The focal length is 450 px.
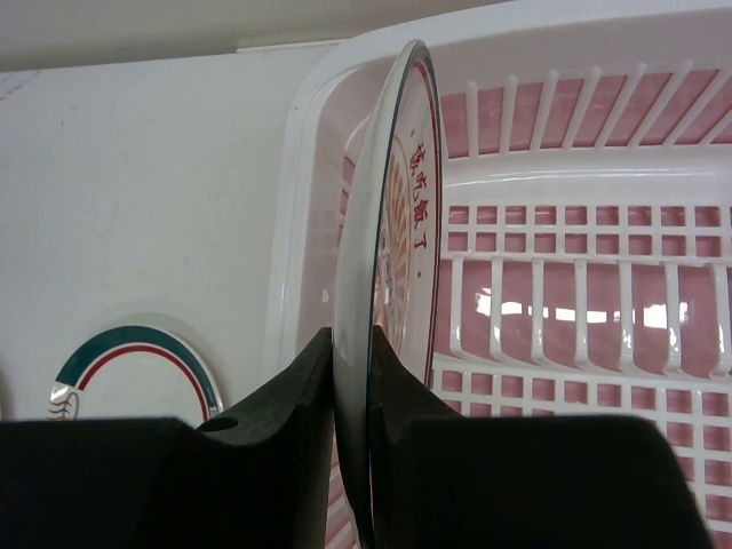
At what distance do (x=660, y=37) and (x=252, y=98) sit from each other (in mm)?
318

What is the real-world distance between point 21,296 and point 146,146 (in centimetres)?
19.2

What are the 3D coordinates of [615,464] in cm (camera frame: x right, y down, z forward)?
(1.7, 1.3, 3.1)

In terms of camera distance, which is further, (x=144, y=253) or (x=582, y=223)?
(x=144, y=253)

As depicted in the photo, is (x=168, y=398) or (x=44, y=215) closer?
(x=168, y=398)

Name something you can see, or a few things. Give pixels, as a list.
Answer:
- red-lettered plate (384,229)

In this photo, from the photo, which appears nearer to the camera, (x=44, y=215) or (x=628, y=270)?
(x=628, y=270)

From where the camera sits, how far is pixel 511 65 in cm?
22.0

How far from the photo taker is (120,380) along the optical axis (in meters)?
0.393

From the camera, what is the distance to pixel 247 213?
0.389 metres

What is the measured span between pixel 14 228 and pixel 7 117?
0.418 ft

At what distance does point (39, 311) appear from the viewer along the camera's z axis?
1.400 feet

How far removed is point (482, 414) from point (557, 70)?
0.211 metres

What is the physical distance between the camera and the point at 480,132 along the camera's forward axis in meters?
0.282

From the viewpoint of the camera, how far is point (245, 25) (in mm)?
400

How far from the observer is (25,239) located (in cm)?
44.4

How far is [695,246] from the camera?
0.946 ft

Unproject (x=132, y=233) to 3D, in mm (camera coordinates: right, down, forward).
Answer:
(-218, -40, 414)
